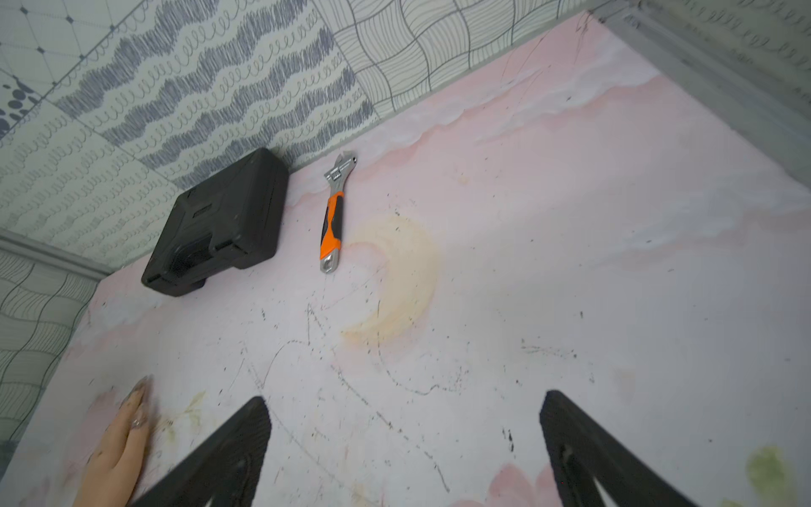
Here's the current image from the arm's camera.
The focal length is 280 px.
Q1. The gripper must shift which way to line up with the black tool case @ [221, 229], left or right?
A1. left

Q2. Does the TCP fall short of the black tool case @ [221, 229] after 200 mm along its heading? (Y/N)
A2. Y

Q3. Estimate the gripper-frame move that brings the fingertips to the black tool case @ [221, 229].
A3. 266 mm to the left / 74 mm down / 317 mm forward

